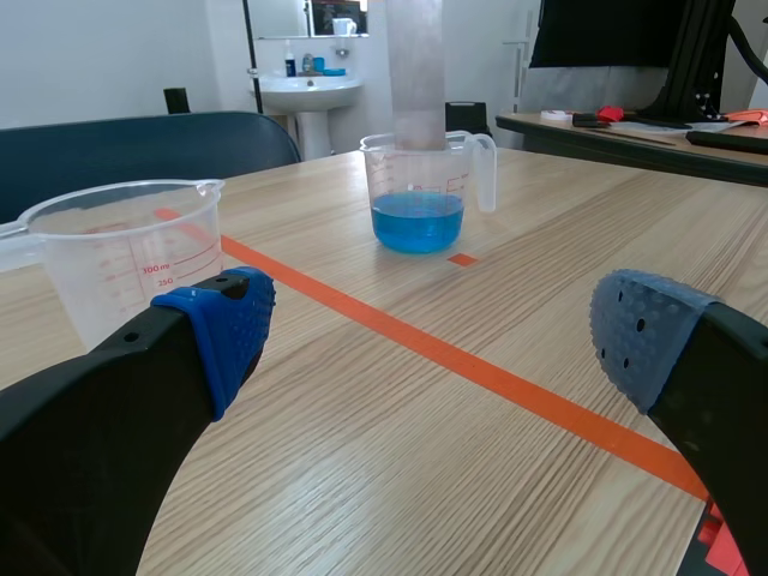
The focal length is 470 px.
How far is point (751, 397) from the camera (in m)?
0.07
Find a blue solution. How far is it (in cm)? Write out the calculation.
Position in the image: (414, 222)
Edges: (373, 222), (461, 222)
Apparent size = 461 − 373 = 88 px
Physical size ≈ 7.3 cm
Distance = focal length × physical size / apparent size = 470 × 7.3 / 88 = 39.0 cm
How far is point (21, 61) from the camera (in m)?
1.76
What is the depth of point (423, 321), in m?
0.30
